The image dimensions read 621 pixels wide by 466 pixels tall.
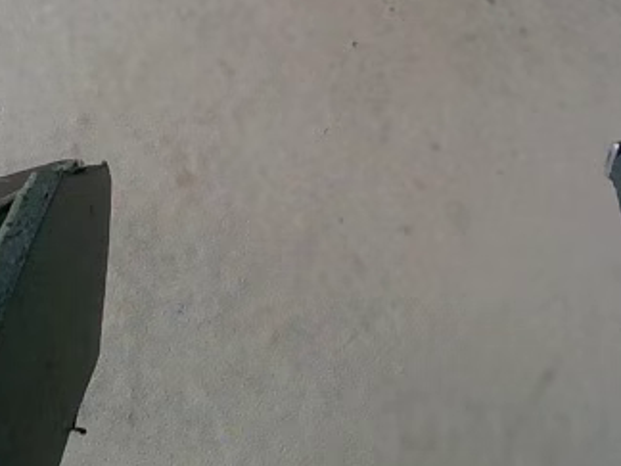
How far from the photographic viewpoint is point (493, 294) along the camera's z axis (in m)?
0.168

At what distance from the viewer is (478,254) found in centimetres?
17.2

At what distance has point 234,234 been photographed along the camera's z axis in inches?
6.15

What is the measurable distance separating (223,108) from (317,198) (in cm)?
3.0

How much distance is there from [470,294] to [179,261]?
63 millimetres

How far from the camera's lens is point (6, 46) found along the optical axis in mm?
160

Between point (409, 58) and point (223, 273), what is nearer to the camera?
point (223, 273)

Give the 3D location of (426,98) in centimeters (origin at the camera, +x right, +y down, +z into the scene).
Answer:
(2.9, -3.4, 19.0)

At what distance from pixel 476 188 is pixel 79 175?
0.115m

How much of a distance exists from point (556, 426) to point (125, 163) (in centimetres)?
10.2

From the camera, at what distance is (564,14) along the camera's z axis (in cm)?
22.2

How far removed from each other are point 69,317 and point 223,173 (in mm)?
82

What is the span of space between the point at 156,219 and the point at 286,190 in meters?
0.030

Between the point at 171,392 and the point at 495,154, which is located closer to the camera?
the point at 171,392

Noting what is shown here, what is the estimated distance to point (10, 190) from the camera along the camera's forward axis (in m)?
0.078

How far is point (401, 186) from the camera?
17.4 centimetres

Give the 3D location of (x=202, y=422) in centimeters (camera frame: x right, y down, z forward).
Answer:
(-1.9, 3.3, 13.7)

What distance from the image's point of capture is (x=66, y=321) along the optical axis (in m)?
0.082

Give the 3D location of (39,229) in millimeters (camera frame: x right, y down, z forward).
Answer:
(-26, 0, 73)

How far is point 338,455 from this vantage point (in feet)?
0.466
